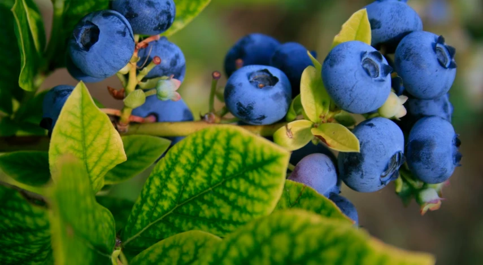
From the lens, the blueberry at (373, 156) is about 0.15 m away.
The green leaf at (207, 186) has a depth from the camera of 0.13 m.
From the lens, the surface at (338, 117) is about 0.16 m away.
